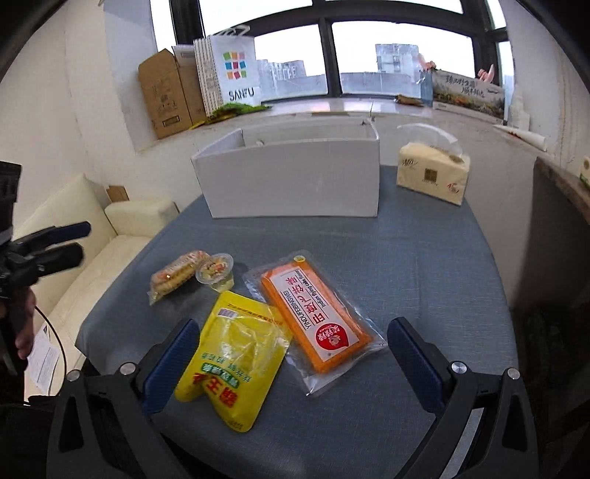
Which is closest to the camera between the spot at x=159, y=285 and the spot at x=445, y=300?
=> spot at x=445, y=300
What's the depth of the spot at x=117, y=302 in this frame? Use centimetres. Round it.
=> 27
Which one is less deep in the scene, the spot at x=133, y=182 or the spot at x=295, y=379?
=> spot at x=295, y=379
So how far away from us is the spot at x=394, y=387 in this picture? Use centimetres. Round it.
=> 15
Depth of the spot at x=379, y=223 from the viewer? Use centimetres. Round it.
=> 31
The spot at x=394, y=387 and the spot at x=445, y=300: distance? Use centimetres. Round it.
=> 11
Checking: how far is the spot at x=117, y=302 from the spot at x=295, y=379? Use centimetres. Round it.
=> 29
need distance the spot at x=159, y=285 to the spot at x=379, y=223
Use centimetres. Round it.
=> 30
